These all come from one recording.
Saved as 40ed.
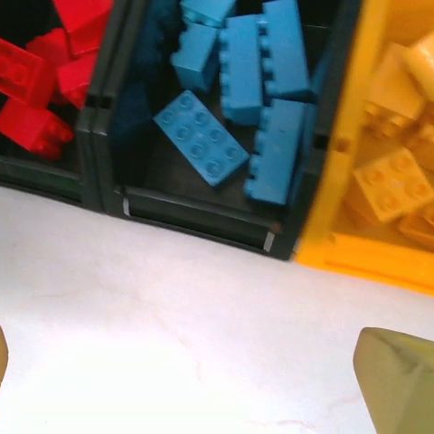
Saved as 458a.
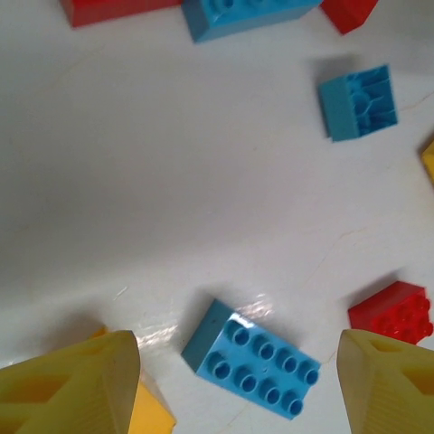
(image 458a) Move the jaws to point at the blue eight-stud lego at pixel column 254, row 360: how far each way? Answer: right: 0.8 centimeters; down: 5.8 centimeters
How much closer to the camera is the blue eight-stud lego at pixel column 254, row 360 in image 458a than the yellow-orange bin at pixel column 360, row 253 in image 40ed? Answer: 2.7 centimeters
